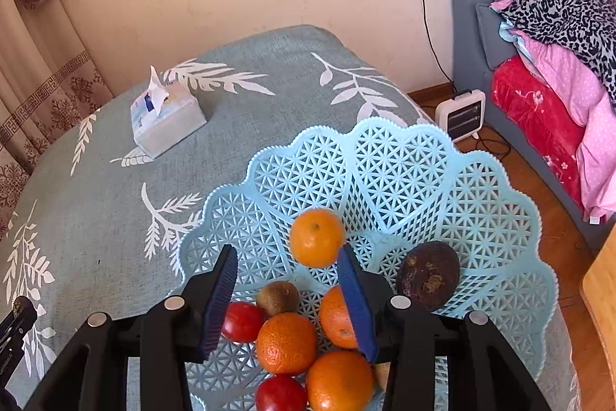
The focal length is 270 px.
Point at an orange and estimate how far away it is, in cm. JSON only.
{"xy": [316, 237], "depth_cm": 13.6}
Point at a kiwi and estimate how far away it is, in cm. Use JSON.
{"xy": [278, 297], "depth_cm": 15.3}
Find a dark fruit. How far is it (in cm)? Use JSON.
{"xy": [428, 275], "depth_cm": 12.5}
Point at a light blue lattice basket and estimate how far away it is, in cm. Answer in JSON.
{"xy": [398, 178], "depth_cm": 17.3}
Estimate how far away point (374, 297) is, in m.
0.081
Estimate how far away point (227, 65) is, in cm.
43.0
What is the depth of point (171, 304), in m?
0.074
